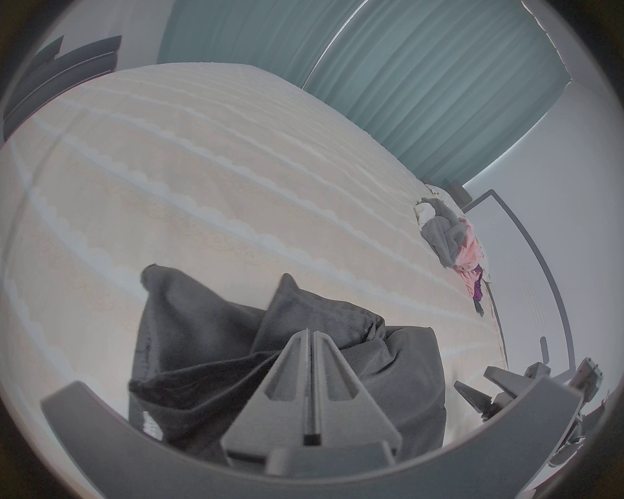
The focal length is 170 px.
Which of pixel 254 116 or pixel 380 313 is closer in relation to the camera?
pixel 380 313

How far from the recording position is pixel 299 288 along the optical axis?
138 mm

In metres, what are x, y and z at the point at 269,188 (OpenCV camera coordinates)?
(-0.049, -0.069, 0.184)

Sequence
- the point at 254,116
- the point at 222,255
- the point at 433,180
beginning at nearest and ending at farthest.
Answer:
the point at 222,255
the point at 254,116
the point at 433,180

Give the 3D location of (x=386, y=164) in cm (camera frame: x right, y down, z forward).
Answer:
(32.0, -36.5, 64.0)

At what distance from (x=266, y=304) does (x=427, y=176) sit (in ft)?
6.226

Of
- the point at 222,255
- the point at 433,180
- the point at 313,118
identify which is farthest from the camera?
the point at 433,180

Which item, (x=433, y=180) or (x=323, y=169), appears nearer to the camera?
(x=323, y=169)

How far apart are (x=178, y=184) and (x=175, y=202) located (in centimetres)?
2.3

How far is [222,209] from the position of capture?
14.0cm

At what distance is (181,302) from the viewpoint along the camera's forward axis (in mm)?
77

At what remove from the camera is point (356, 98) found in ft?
3.315

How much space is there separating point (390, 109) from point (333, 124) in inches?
37.85

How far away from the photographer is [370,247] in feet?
0.767

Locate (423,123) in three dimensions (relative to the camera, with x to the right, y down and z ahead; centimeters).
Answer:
(91.8, -103.4, 102.6)

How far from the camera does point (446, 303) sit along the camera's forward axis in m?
0.297

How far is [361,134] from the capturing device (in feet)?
2.500

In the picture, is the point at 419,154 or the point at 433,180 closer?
the point at 419,154

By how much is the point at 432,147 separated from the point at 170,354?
72.95 inches

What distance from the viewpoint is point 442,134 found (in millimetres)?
1040

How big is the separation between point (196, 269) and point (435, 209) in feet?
2.105

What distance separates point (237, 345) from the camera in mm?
84

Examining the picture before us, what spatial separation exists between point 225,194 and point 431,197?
121.6cm
